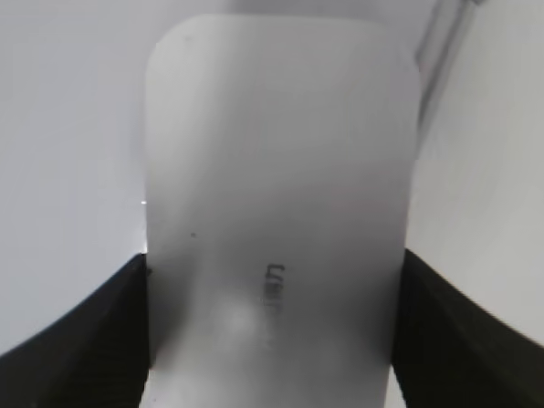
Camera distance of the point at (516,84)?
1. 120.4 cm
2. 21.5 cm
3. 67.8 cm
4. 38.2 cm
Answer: 2
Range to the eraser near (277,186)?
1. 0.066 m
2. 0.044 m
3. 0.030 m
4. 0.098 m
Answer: 4
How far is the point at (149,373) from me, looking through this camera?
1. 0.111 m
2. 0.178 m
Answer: 1
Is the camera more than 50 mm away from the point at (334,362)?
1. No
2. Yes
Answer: 2
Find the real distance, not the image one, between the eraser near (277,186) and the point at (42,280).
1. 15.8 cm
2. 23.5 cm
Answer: 1
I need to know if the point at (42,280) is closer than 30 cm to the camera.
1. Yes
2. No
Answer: 1
